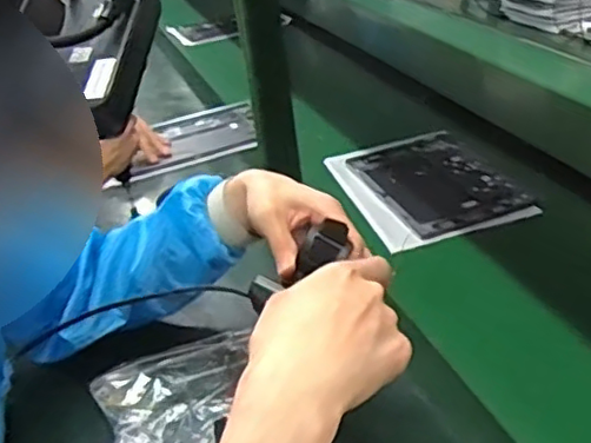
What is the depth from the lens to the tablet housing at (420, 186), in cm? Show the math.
Edges: (324, 160), (542, 212)
Actual size across the view ≈ 31.0 cm
Size in pixels = √((542 − 324)² + (212 − 160)²) = 224 px
Focal length ≈ 720 px
Distance = focal length × actual size ÷ size in pixels = 720 × 31.0 ÷ 224 = 99.6 cm
